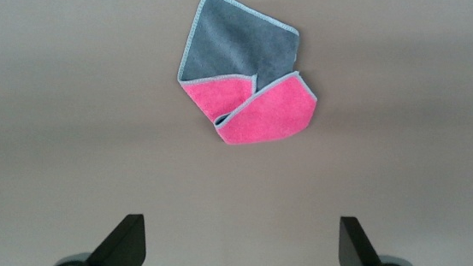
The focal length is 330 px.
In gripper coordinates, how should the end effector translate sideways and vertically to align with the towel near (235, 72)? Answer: 2.9 centimetres to the left, then 6.8 centimetres up
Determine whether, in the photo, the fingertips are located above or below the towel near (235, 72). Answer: below
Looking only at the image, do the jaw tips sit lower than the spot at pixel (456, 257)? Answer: no
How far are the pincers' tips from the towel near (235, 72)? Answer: about 30.2 centimetres
